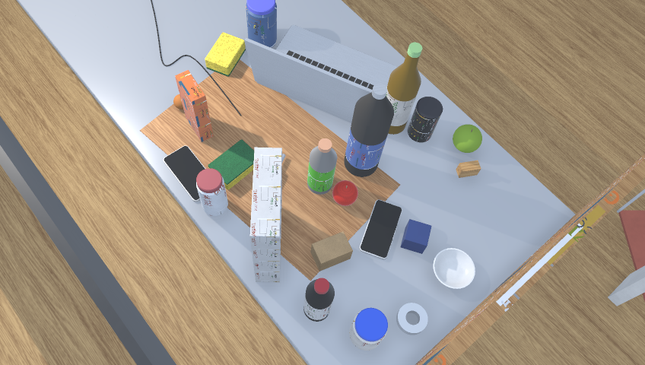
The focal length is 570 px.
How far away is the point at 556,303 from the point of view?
2198 mm

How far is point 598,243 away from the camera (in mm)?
2326

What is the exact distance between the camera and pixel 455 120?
1.54 metres

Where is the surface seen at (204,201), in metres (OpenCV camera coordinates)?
(-0.267, 0.042, 1.294)

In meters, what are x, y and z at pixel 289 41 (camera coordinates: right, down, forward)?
(-0.094, -0.399, 1.613)

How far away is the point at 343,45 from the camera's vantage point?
1620 mm

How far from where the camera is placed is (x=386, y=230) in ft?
4.50

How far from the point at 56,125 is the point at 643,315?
98.10 inches

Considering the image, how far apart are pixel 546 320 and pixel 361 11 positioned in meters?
1.66

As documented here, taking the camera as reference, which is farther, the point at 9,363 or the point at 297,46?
the point at 9,363

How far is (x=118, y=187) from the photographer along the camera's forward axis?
2298 mm

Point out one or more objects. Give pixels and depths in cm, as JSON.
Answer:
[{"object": "bottle", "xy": [319, 299], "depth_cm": 114.8}, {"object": "jar", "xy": [262, 21], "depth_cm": 150.0}, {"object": "box", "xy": [331, 251], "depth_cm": 128.7}]

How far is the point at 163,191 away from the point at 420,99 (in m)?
1.28

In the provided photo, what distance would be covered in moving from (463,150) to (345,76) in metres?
0.38

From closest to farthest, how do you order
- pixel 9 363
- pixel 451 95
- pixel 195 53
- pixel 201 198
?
pixel 201 198
pixel 195 53
pixel 9 363
pixel 451 95

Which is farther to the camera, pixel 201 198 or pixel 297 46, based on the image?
pixel 297 46

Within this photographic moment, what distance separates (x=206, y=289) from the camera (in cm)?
213.2

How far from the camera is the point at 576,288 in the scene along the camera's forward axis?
223.2 cm
